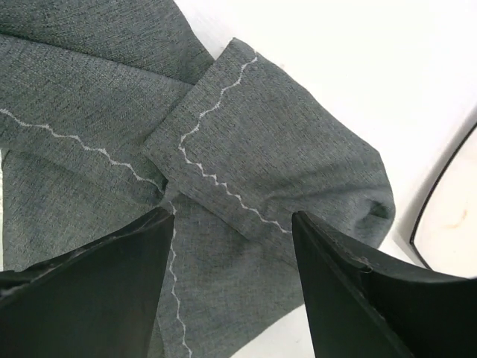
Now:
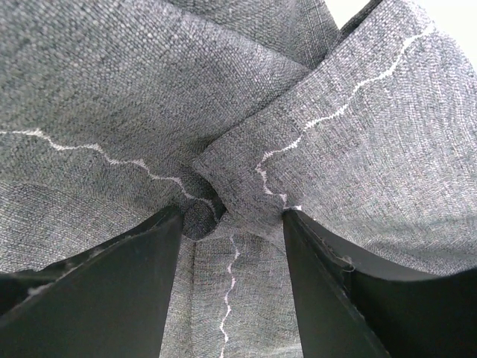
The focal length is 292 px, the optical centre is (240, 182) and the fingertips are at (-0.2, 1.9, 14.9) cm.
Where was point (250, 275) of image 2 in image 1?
[185, 226]
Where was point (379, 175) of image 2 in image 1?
[257, 146]
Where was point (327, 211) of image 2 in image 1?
[231, 175]
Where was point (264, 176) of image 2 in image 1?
[184, 151]
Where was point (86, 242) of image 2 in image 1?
[69, 206]
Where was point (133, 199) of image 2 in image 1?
[98, 177]
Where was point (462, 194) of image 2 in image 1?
[310, 153]
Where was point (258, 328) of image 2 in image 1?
[198, 269]
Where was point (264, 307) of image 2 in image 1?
[201, 252]
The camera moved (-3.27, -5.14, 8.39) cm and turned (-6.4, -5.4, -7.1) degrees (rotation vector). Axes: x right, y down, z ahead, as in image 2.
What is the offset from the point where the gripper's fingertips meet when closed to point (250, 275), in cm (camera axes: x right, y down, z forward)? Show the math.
Match in image 1: (185, 226)
Lens distortion: small
With the camera's turn undone = (185, 226) rotated by (6.4, 5.4, 7.1) degrees = (211, 187)
Shift in y = 187 - 275 = -88 px
Pixels from centre = 187 - 182 = 5 px
Depth = (focal length · move down - pixels from centre · move ahead) / shift = (292 · (-5.14) - 5 · 8.39) / (-88) = (-1500.88 - 41.95) / (-88) = -1542.83 / (-88) = 17.5 cm
Right of the camera = (x - centre x) · depth / focal length = (250 - 240) · 17.5 / 292 = 0.6 cm
Down from the camera = (y - centre y) · depth / focal length = (275 - 182) · 17.5 / 292 = 5.6 cm
Offset = (right, down, depth) - fingertips = (0.6, 5.6, 17.5) - (-0.2, 1.9, 14.9) = (0.8, 3.7, 2.6) cm
If I closed now, would that point be between the fingertips? no
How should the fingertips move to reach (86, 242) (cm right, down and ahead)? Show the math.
Match in image 1: (69, 206)
Lens distortion: small
With the camera's turn undone = (69, 206) rotated by (6.4, 5.4, 7.1) degrees = (104, 154)
Shift in y = 154 - 242 = -88 px
Pixels from centre = 154 - 182 = -28 px
Depth = (focal length · move down - pixels from centre · move ahead) / shift = (292 · (-5.14) - (-28) · 8.39) / (-88) = (-1500.88 - (-234.92)) / (-88) = -1265.96 / (-88) = 14.4 cm
Right of the camera ≈ -7.8 cm
Down from the camera ≈ 2.9 cm
Offset = (right, down, depth) - fingertips = (-7.8, 2.9, 14.4) - (-0.2, 1.9, 14.9) = (-7.6, 1.0, -0.5) cm
If I closed now, would that point be between the fingertips? no
